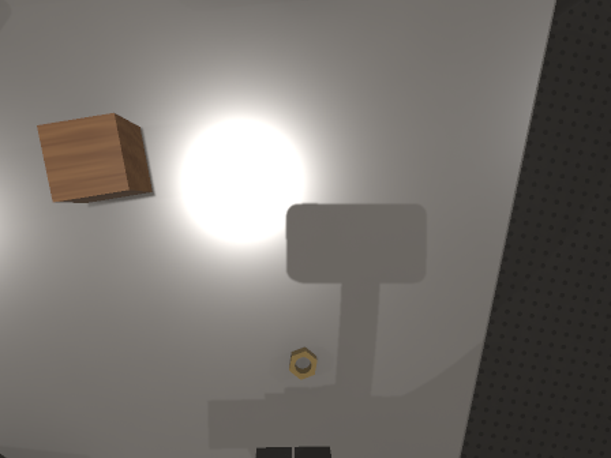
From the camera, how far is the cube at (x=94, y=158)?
177 mm
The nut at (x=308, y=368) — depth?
215 mm
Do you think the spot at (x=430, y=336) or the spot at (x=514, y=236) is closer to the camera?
the spot at (x=430, y=336)
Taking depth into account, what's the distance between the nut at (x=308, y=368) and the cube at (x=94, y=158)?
138 mm
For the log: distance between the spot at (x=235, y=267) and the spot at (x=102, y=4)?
140 mm
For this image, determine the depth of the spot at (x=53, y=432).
214 mm
